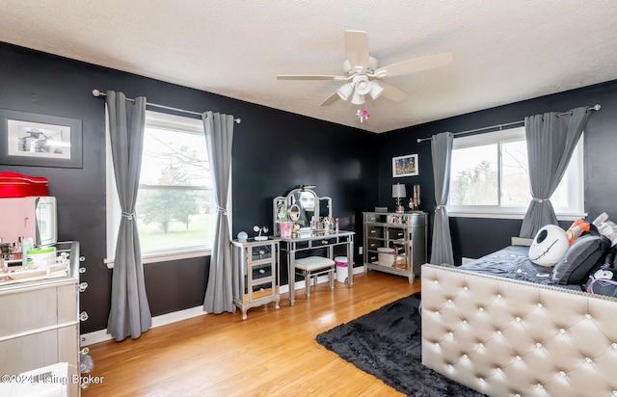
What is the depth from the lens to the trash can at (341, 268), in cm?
416.4
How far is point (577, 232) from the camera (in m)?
2.486
